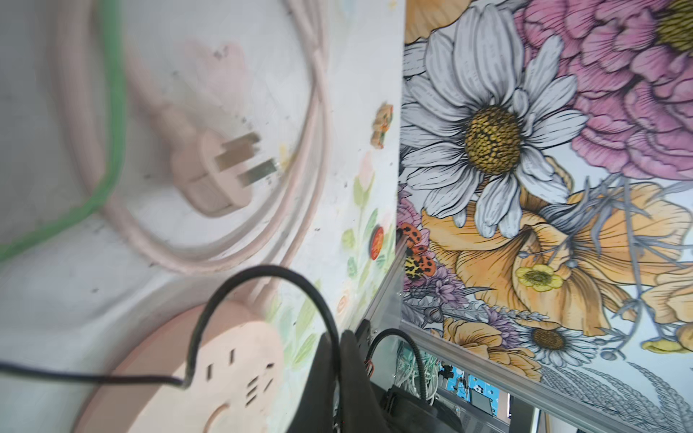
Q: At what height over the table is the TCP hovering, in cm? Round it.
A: Roughly 9 cm
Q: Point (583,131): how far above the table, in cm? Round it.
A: Roughly 23 cm
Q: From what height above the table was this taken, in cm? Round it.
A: Roughly 12 cm
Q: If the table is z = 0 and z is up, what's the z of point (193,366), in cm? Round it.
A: Roughly 3 cm
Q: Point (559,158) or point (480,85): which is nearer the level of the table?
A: Point (480,85)
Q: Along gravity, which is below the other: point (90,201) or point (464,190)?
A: Point (90,201)
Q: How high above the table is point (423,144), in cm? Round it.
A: Roughly 2 cm
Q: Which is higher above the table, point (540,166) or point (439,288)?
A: Point (540,166)
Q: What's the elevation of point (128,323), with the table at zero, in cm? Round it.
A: Roughly 0 cm
